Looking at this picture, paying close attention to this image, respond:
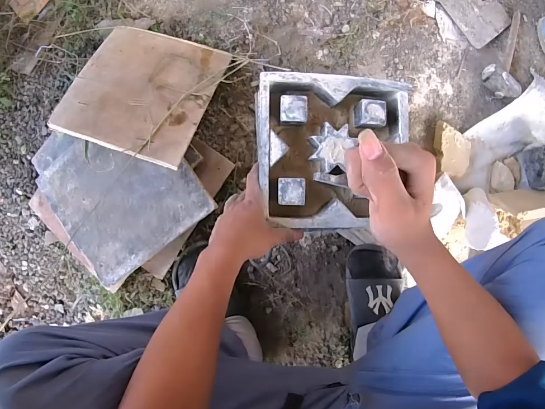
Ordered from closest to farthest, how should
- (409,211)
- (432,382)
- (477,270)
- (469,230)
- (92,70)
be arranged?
1. (409,211)
2. (432,382)
3. (477,270)
4. (92,70)
5. (469,230)

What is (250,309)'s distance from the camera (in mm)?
638

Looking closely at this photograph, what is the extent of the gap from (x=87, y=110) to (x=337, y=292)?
56.0cm

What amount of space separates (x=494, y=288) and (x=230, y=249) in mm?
328

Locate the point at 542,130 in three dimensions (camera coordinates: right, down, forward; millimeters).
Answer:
(655, -201, 641)

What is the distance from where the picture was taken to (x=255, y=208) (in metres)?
0.468

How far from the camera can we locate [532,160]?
608 mm

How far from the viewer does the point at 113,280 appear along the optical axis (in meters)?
0.539

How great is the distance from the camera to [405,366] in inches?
15.88

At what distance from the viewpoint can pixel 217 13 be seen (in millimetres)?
594

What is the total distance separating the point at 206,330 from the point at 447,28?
2.438ft

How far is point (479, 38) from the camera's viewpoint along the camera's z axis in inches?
23.99

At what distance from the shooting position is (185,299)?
34.4cm

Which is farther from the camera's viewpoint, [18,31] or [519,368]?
[18,31]

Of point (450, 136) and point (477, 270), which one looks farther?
point (450, 136)

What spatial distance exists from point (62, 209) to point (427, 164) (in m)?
0.565

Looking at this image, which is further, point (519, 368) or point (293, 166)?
point (293, 166)

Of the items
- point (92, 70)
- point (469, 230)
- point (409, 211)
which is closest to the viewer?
point (409, 211)

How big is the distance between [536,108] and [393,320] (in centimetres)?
61.3

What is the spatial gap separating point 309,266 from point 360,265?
0.099m

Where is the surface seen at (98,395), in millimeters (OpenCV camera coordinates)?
(-164, 172, 254)

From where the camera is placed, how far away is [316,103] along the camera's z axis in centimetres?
54.5

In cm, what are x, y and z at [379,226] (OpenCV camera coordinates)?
(8.4, 1.6, 26.3)
